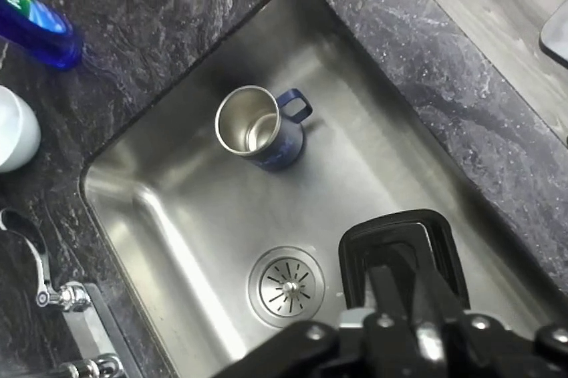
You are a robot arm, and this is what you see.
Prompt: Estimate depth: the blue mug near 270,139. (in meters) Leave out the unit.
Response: 0.635

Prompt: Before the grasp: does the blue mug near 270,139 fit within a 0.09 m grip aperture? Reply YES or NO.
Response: NO

